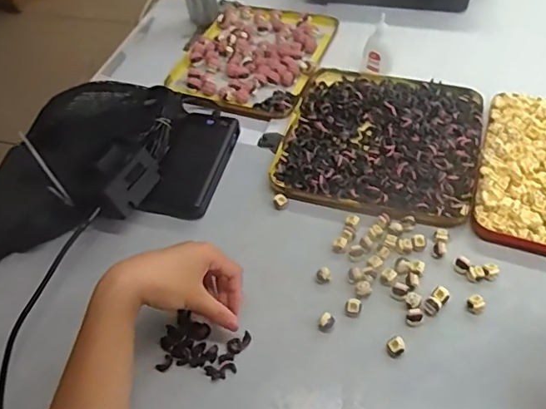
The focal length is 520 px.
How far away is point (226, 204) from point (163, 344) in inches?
7.23

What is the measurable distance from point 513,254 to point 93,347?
16.63 inches

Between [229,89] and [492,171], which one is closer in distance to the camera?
[492,171]

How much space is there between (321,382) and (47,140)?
1.458ft

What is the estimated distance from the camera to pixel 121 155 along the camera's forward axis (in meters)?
0.599

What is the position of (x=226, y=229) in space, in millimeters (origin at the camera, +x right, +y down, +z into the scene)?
(-53, 29, 604)

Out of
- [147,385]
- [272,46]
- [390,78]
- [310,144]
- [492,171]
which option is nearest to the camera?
[147,385]

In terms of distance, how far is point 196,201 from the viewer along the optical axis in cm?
60.3

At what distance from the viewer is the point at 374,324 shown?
1.660ft

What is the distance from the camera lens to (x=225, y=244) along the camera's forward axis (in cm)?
58.9

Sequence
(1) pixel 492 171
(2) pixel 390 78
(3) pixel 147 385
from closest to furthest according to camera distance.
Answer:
(3) pixel 147 385 → (1) pixel 492 171 → (2) pixel 390 78

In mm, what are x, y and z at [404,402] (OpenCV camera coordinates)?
(120, 180, 459)

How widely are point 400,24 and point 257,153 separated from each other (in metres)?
0.371

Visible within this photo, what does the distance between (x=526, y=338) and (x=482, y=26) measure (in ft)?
1.785

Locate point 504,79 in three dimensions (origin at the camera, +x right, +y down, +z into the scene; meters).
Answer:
(0.346, -0.187, 0.751)

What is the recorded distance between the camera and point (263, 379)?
1.591 ft

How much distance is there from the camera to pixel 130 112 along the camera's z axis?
2.324 ft

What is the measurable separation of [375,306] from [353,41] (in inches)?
18.43

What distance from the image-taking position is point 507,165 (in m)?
0.588

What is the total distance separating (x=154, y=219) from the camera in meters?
0.614

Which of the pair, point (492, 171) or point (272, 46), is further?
point (272, 46)

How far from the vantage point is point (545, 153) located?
0.594 metres

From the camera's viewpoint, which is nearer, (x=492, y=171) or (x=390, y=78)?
(x=492, y=171)
